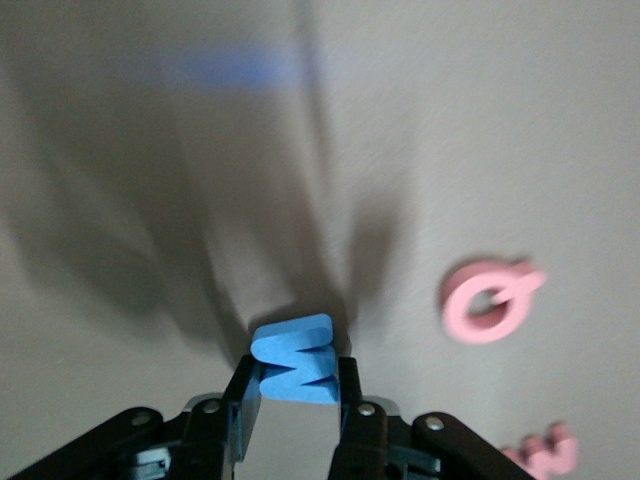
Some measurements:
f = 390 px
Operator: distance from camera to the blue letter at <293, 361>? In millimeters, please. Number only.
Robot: 143
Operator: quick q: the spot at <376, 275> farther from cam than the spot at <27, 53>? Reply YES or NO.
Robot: YES
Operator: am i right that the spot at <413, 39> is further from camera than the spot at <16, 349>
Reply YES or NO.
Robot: NO
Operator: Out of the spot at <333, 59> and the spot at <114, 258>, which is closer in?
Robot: spot at <333, 59>
